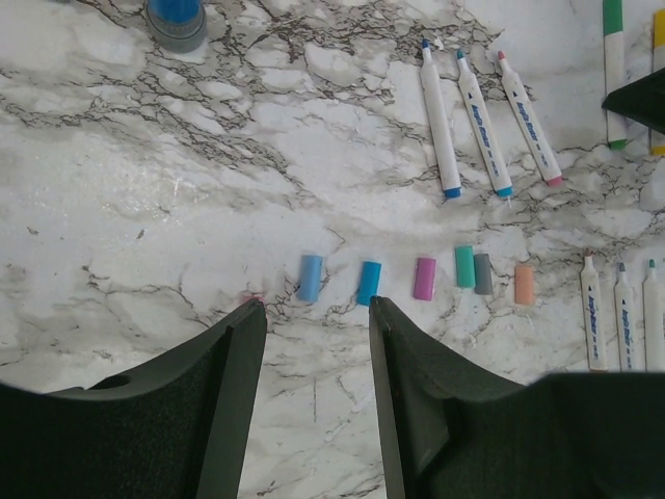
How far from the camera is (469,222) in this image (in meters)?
0.308

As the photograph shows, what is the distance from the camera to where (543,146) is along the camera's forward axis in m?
0.314

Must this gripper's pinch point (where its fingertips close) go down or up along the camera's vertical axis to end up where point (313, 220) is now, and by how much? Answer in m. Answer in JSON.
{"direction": "up", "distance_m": 0.041}

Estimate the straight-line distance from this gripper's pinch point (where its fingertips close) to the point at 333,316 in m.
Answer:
0.134

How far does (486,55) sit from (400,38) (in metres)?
0.072

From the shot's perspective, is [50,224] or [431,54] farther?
[431,54]

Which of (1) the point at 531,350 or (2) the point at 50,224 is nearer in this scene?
(2) the point at 50,224

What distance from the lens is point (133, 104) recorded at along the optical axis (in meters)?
0.237

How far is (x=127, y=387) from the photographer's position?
0.229 feet

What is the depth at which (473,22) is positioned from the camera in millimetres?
299

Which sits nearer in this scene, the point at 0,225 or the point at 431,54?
the point at 0,225

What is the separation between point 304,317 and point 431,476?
0.212 metres

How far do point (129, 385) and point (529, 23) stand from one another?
36.7 centimetres

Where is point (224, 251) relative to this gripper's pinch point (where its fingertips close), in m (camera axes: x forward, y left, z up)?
(0.108, 0.063, 0.021)

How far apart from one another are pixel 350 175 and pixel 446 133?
76 mm

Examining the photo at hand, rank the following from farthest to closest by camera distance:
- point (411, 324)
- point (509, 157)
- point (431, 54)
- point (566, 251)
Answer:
point (566, 251) → point (509, 157) → point (431, 54) → point (411, 324)

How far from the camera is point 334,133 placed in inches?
10.76

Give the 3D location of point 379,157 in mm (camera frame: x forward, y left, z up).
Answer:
(284, -30, 68)

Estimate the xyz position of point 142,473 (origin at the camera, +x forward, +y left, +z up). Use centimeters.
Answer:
(5.9, 2.8, -3.2)

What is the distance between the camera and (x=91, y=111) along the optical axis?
0.231m

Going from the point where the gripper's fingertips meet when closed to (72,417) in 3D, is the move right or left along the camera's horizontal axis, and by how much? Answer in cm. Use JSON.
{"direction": "left", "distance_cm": 2.1}

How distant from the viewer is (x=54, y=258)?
230 mm

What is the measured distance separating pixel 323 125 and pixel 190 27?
0.312 ft

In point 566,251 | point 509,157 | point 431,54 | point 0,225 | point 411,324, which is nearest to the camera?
point 411,324

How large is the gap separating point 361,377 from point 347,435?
42 millimetres

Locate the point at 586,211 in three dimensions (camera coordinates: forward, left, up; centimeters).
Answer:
(34.1, -21.2, 3.7)

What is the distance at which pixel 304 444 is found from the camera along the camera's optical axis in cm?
28.1
